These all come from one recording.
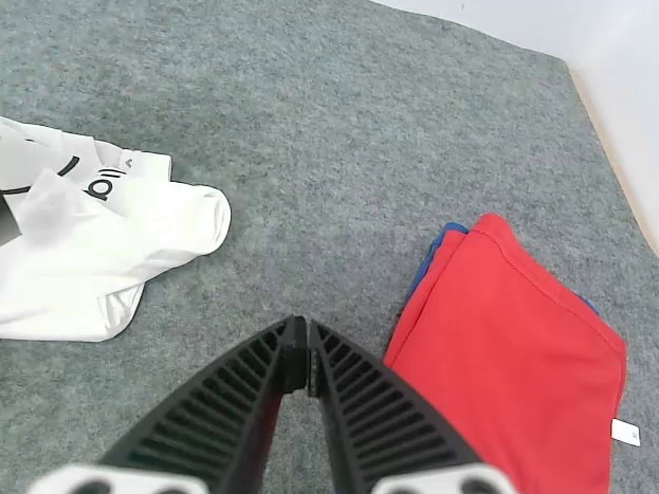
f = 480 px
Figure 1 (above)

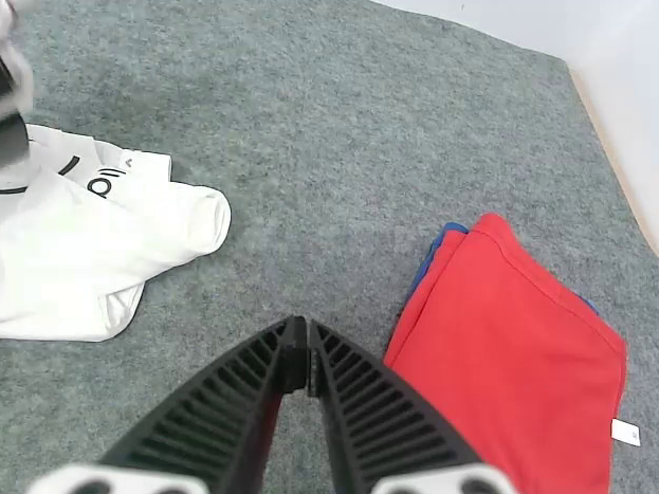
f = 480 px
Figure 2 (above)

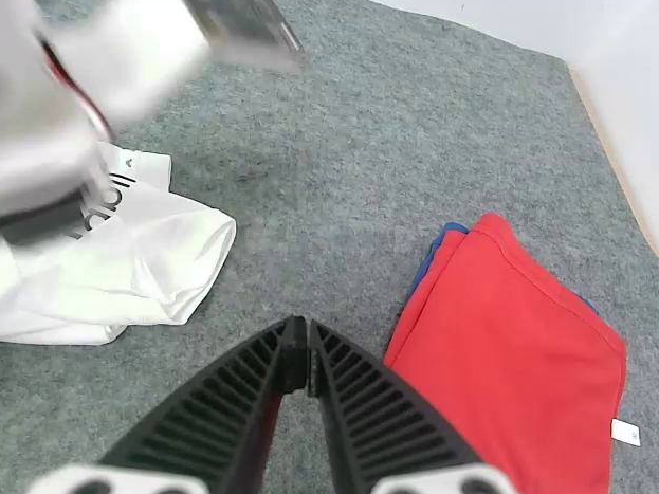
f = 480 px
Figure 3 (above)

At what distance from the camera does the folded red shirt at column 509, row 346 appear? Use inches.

12.7 inches.

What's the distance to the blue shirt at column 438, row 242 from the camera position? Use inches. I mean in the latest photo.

13.6 inches.

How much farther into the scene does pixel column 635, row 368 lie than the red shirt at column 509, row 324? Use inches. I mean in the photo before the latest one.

2.3 inches.

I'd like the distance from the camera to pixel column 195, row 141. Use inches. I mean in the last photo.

13.8 inches.

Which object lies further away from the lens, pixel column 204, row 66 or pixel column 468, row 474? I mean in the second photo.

Pixel column 204, row 66.

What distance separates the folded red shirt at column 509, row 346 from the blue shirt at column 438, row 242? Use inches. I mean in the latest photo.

3.3 inches.

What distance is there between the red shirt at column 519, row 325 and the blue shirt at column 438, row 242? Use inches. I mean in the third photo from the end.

3.1 inches.

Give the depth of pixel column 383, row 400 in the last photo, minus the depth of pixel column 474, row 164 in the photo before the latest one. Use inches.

-13.7 inches.

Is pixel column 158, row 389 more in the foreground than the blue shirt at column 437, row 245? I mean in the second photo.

Yes.

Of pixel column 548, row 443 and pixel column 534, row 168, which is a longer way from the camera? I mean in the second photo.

Pixel column 534, row 168.

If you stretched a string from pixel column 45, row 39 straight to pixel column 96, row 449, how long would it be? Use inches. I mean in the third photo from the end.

11.4 inches.

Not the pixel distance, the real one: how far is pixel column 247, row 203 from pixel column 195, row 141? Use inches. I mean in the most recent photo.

2.5 inches.

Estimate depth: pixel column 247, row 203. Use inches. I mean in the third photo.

13.4 inches.

